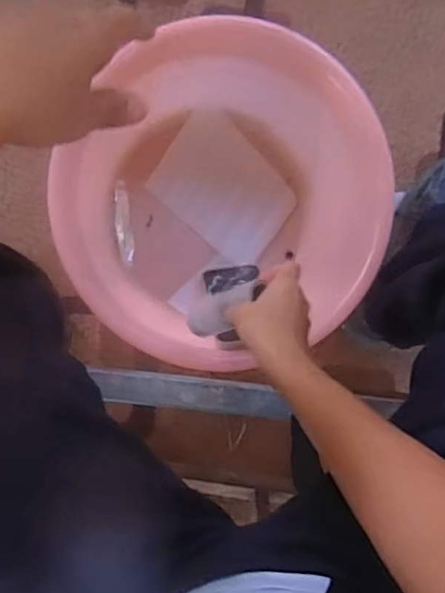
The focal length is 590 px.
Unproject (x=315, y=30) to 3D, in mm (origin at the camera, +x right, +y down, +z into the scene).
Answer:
(112, -330, 810)

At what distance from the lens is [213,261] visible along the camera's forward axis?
763 millimetres

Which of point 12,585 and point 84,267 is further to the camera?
point 84,267

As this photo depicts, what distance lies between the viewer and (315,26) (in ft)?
2.65

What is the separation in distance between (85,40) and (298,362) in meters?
0.26

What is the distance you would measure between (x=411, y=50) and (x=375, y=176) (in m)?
0.24

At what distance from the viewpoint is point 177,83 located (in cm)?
73.3

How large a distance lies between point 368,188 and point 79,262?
330 mm

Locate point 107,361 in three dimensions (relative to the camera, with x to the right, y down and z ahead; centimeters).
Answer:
(-15.2, 8.7, 75.7)

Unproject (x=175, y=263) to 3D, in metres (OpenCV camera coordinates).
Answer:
(-0.063, -0.038, 0.758)

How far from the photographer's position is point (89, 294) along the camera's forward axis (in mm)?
624

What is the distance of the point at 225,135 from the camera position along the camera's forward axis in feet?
2.48

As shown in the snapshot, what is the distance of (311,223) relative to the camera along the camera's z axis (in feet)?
2.50

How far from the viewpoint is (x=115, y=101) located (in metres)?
0.29

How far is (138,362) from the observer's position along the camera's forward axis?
77.7cm

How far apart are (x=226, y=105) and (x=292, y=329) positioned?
38.5 cm

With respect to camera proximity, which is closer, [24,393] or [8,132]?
[8,132]

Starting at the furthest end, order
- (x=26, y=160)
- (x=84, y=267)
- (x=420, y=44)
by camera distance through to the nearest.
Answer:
(x=420, y=44), (x=26, y=160), (x=84, y=267)

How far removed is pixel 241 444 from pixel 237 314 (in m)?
0.31

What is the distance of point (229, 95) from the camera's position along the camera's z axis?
0.74 m

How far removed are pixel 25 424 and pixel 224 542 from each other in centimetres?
16.3

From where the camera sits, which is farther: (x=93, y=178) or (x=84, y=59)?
(x=93, y=178)

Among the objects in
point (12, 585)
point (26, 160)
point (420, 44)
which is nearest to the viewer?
point (12, 585)
